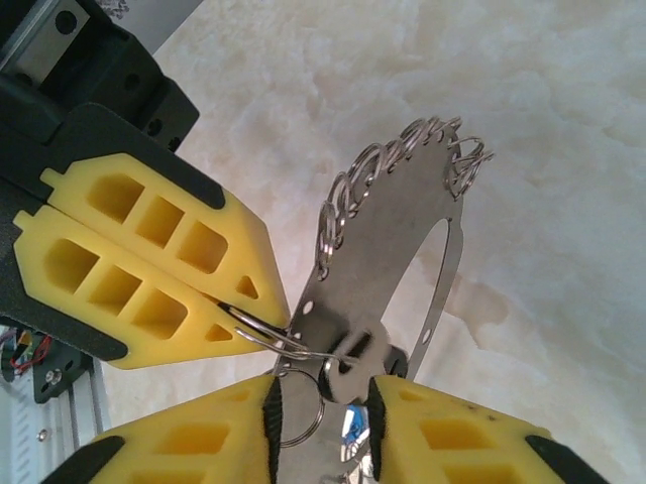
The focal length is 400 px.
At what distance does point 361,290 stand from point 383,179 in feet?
0.112

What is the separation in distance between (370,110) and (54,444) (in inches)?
15.22

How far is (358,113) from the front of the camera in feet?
0.998

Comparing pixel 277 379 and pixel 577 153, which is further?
pixel 577 153

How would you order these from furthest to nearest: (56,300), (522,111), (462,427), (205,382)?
(205,382)
(522,111)
(56,300)
(462,427)

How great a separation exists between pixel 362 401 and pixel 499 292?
0.116 meters

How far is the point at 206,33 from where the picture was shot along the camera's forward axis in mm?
474

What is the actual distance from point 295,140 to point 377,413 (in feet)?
0.912

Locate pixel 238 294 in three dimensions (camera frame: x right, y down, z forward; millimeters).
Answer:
(-21, 12, 99)

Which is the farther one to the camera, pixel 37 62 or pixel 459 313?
pixel 459 313

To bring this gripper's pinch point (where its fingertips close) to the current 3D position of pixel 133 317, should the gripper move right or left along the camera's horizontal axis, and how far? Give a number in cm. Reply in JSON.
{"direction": "left", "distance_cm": 4.6}

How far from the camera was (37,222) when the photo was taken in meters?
0.089

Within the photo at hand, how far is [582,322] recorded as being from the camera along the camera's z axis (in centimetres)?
18.6

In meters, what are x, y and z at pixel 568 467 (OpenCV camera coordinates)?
(0.034, 0.031, 0.055)

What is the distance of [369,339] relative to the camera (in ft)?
0.429

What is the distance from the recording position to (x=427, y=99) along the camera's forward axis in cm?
27.7

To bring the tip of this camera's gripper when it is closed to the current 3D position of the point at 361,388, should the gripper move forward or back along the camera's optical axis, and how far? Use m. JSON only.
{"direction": "forward", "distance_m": 0.036}

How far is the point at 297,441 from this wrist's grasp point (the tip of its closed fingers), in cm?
2.7

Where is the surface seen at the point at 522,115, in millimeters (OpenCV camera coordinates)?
(120, -79, 238)

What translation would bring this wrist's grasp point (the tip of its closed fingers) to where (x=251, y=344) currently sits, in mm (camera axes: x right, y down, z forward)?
(-19, -10, 8)

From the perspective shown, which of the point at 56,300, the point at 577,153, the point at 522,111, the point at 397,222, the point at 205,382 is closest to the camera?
the point at 56,300

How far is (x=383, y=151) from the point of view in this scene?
0.110 metres

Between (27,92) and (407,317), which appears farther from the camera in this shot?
(407,317)

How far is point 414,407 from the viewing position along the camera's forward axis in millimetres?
73

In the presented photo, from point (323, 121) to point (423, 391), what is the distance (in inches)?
10.78

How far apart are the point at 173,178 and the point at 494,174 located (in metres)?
0.197

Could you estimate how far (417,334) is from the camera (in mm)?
222
